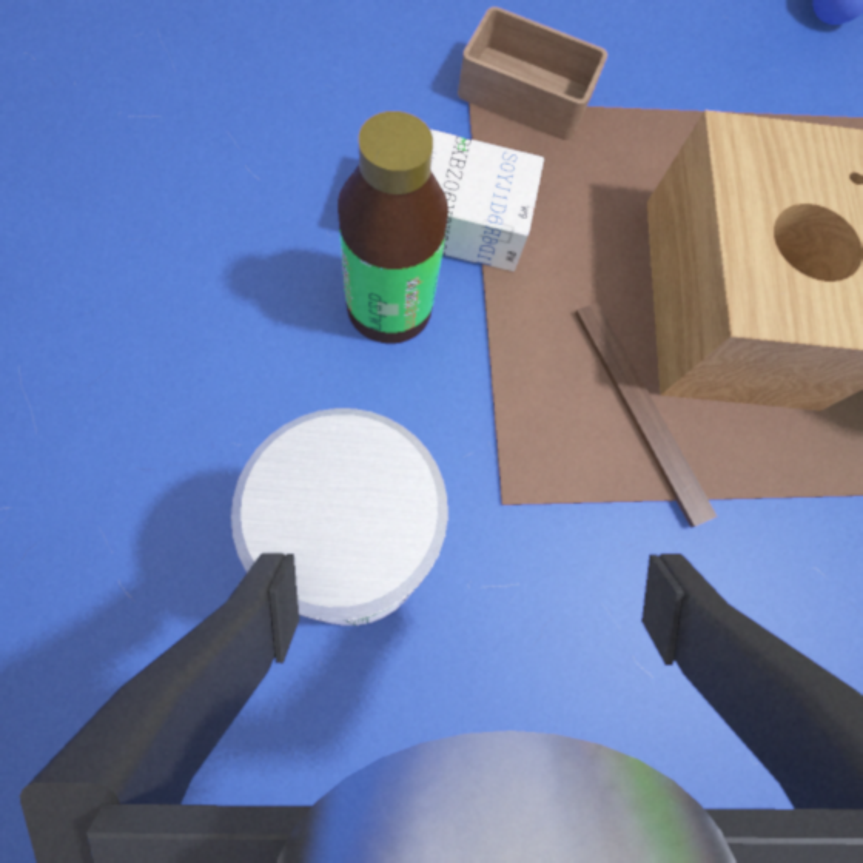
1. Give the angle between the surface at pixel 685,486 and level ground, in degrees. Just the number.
1
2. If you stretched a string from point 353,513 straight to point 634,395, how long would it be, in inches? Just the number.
8.0
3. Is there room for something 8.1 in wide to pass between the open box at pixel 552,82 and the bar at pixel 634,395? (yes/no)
No
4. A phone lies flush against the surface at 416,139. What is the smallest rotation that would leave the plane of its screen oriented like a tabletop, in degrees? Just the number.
0
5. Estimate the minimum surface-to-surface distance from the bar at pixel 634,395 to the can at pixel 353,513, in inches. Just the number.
5.3
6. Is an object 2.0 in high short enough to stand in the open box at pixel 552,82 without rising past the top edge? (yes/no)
No
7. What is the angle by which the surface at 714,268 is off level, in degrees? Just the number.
90
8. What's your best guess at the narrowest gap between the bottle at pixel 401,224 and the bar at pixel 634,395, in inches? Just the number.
3.4
